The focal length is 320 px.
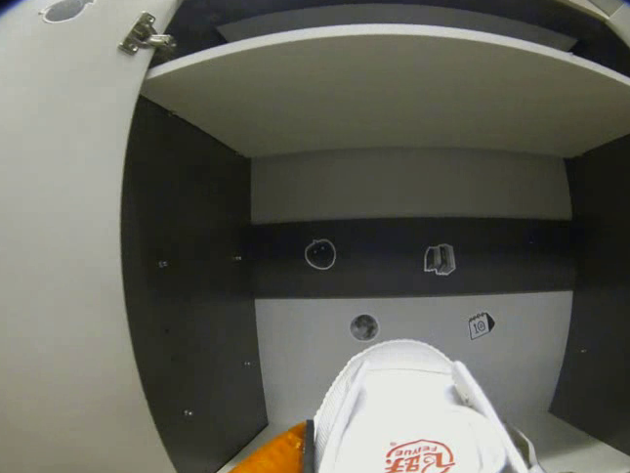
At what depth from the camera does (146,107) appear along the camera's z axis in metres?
0.194

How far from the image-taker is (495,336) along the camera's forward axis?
349 mm

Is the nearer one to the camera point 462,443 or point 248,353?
point 462,443

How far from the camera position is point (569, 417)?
24.6 centimetres

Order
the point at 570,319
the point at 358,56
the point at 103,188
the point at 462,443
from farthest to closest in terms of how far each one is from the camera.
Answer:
the point at 570,319 → the point at 358,56 → the point at 103,188 → the point at 462,443

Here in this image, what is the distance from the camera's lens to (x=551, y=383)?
1.059 ft

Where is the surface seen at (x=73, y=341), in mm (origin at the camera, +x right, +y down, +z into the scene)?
(-127, 53, 117)

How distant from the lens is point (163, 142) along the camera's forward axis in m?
0.224

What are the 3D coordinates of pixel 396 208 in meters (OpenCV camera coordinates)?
(0.101, -0.042, 0.383)

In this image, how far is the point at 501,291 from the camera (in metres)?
0.353

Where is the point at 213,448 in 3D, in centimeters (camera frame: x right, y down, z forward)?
(-10.8, 23.2, 23.1)

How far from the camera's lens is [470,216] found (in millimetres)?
367

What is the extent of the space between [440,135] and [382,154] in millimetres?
82

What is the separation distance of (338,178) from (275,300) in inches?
7.78

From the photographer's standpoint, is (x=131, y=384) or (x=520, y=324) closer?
(x=131, y=384)

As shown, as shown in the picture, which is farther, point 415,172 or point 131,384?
point 415,172

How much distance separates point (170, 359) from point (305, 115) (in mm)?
280

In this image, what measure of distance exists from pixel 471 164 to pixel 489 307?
218mm

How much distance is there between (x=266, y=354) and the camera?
1.301 ft

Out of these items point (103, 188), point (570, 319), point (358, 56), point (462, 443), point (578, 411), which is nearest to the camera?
point (462, 443)

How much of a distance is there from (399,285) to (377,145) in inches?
8.18

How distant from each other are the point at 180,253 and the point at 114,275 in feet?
0.283

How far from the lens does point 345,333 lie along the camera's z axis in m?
0.382
